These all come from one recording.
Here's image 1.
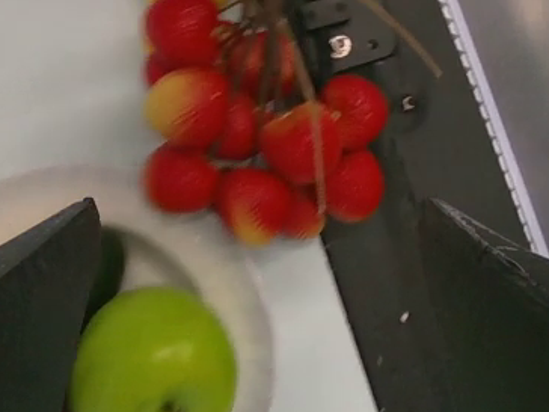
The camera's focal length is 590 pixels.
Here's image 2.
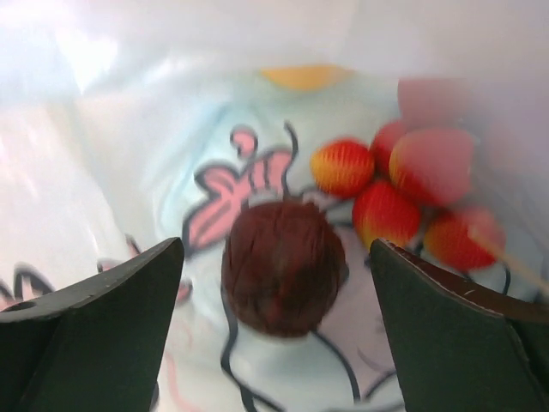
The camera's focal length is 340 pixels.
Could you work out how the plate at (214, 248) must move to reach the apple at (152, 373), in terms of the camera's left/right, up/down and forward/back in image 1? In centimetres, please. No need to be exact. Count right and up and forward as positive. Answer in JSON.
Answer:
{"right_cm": -2, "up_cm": -4, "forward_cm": -7}
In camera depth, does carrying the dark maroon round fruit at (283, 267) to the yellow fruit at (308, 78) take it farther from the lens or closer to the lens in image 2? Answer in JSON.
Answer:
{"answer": "farther"}
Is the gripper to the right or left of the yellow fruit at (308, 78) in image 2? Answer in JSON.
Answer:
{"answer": "left"}
